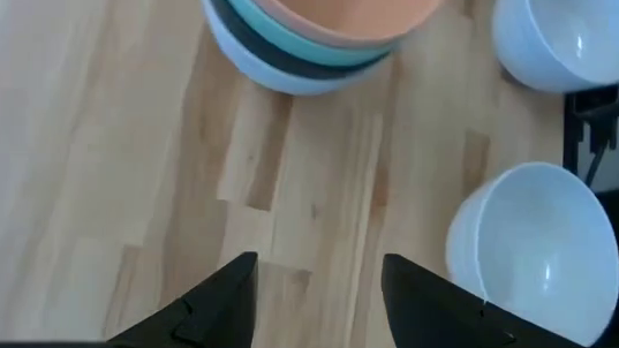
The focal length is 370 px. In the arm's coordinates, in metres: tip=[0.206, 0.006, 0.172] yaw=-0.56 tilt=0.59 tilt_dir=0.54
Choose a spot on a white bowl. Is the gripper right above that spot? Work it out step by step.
White bowl: at (533, 248)
Where the gripper would land: (234, 272)
Offset right in the image ≈ 0.279 m
Offset up in the image ≈ 0.022 m
Image right, in the arm's axes = (cos(yaw), sin(yaw)) = (cos(-0.56), sin(-0.56)) = (0.847, -0.531)
Image up, in the arm's axes = (-sin(yaw), cos(yaw)) = (0.531, 0.847)
Move = offset right × image right + offset up × image up = 0.279 × (0.847, -0.531) + 0.022 × (0.531, 0.847) = (0.248, -0.130) m
Goal = tip + move = (0.206, 0.006) + (0.248, -0.130) = (0.454, -0.124) m
Distance to move = √(0.248² + (-0.130)²) = 0.280 m
Lined up (within 0.02 m)? 0.280 ≥ 0.02, so no
